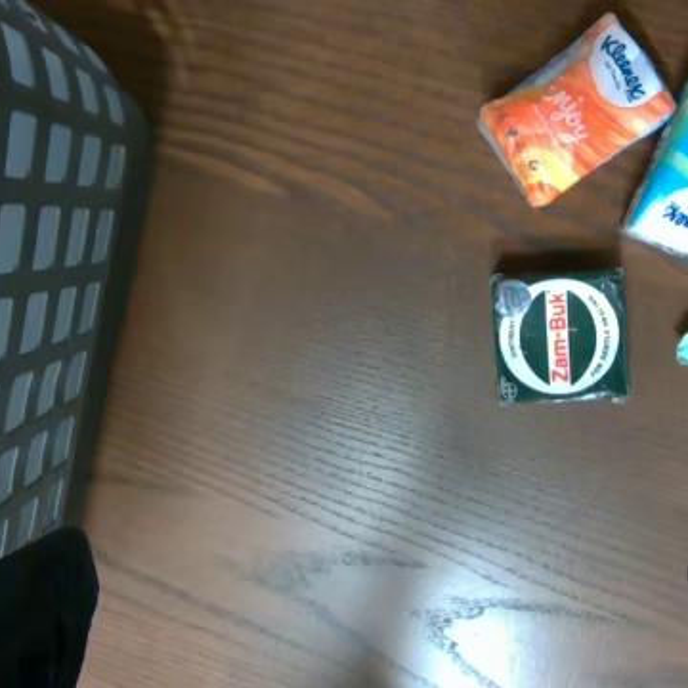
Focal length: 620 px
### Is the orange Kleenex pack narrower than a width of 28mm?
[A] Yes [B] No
[B] No

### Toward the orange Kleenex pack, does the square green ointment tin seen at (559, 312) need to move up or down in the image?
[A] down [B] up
[B] up

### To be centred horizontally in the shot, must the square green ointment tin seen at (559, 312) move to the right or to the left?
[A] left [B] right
[A] left

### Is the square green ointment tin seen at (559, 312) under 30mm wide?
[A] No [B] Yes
[A] No

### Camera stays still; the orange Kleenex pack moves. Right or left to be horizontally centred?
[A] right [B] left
[B] left

